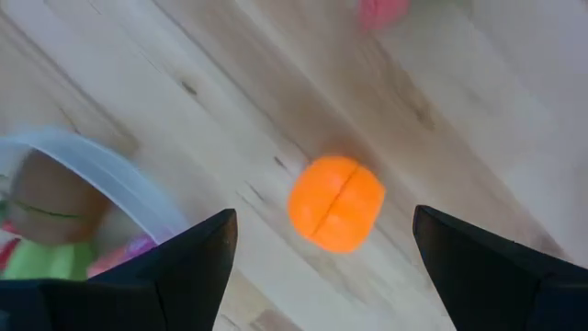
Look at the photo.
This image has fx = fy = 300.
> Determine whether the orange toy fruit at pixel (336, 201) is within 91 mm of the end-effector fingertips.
yep
